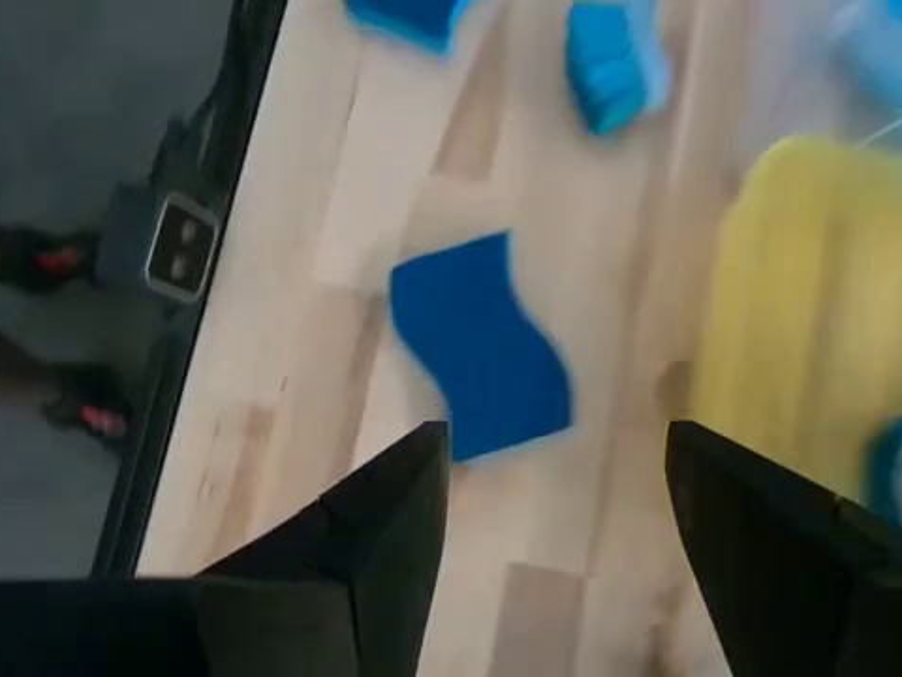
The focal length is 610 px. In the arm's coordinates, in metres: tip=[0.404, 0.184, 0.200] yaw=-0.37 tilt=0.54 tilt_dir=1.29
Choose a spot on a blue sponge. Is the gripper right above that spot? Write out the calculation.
Blue sponge: pixel (470, 335)
Where the gripper would land: (550, 446)
Offset right in the picture: about -0.041 m
Offset up in the picture: about 0.055 m
Picture right, in the arm's axes = (cos(yaw), sin(yaw)) = (cos(-0.37), sin(-0.37)) = (0.932, -0.362)
Picture up, in the arm's axes = (-sin(yaw), cos(yaw)) = (0.362, 0.932)
Move = offset right * picture right + offset up * picture up = -0.041 * (0.932, -0.362) + 0.055 * (0.362, 0.932) = (-0.018, 0.066) m
New position = tip + move = (0.404, 0.184) + (-0.018, 0.066) = (0.386, 0.250) m
Length of the move = sqrt((-0.018)^2 + 0.066^2) = 0.068 m
Lined up (within 0.02 m)? 0.068 >= 0.02, so no
